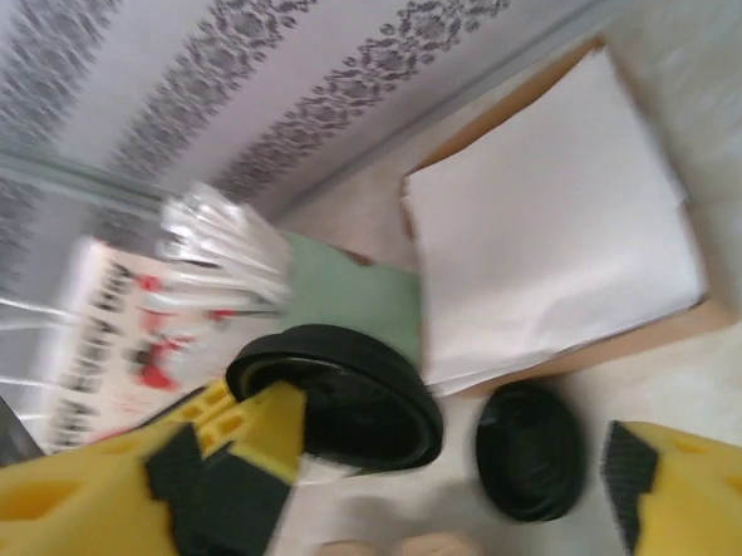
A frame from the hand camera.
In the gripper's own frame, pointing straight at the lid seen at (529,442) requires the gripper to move down.
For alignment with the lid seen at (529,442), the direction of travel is right.
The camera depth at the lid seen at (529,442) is 34.6 centimeters.
